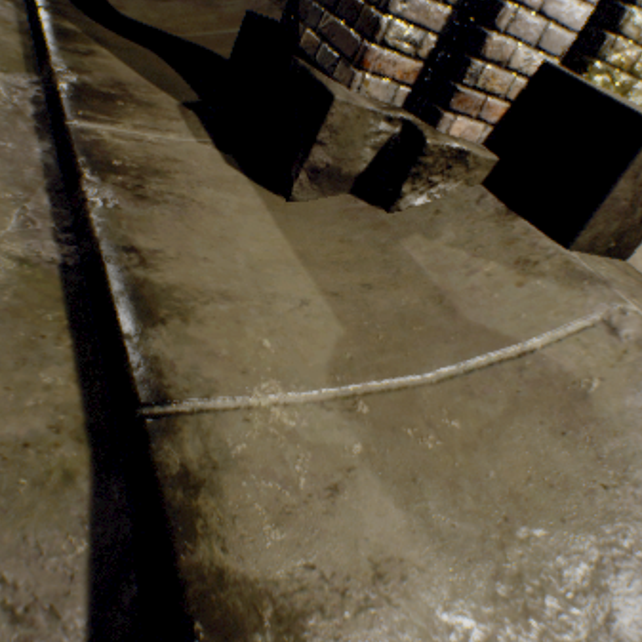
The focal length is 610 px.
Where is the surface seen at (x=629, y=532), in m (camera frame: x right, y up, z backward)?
(0.62, -0.42, -1.30)

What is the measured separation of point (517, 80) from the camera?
2020 mm

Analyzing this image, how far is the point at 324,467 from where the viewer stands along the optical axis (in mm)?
1248

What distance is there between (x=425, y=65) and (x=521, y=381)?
1.13 m

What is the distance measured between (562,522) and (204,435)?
0.75 meters

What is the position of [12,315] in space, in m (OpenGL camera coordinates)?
(-0.71, 0.02, -1.39)

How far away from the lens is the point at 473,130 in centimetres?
209

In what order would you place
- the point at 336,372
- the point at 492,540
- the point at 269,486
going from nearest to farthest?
the point at 269,486, the point at 492,540, the point at 336,372

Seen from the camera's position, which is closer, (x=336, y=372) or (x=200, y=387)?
(x=200, y=387)

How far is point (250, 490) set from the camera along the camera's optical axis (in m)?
1.14

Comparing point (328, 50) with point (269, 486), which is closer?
point (269, 486)

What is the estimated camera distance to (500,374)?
1.57 meters

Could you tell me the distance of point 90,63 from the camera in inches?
95.5

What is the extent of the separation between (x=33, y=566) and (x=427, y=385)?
914 mm

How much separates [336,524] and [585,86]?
155 cm

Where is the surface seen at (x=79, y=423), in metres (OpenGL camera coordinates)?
(-0.49, -0.20, -1.25)

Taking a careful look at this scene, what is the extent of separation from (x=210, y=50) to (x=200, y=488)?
254cm

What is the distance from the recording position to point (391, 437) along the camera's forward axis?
1.37 m

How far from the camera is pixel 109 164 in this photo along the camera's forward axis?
1.84m

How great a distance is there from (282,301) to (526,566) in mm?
812

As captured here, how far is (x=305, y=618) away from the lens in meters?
1.00

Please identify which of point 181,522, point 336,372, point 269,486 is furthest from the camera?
point 336,372

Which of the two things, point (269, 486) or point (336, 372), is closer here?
point (269, 486)
